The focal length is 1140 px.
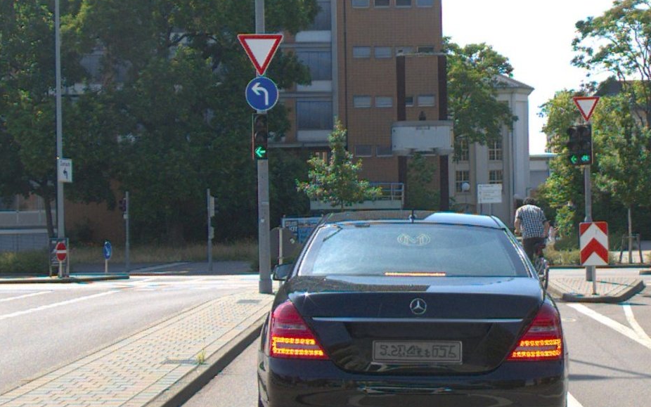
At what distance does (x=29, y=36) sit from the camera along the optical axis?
5810 centimetres

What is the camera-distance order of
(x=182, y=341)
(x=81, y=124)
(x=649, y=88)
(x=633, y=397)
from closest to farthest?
(x=633, y=397)
(x=182, y=341)
(x=81, y=124)
(x=649, y=88)

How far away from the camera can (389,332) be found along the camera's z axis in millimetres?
5992

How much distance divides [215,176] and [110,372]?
5075 cm

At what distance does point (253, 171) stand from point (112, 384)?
2071 inches

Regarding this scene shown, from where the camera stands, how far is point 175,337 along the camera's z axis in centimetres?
1317

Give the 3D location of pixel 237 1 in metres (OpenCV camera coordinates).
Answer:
(-4.58, -10.18, 60.66)

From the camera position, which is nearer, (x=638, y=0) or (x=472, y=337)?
(x=472, y=337)

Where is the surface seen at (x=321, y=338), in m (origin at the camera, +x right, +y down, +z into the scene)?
(-0.02, 0.68, 6.06)

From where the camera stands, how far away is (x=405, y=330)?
6039mm

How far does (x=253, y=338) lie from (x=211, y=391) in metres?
3.76

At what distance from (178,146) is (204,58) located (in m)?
13.5

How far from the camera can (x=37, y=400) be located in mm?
8837

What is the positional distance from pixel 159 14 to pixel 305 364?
186 feet

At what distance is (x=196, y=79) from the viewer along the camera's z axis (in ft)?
196

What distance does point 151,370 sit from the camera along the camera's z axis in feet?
33.9

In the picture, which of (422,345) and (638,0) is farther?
(638,0)

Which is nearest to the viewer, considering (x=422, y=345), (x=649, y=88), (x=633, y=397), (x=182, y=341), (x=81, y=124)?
(x=422, y=345)

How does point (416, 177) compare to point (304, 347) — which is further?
point (416, 177)

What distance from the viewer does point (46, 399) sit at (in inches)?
348

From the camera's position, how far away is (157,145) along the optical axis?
196ft

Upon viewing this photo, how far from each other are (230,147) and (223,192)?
7.48 feet

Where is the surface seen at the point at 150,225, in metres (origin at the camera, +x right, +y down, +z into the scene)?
(-10.72, 1.33, 71.15)
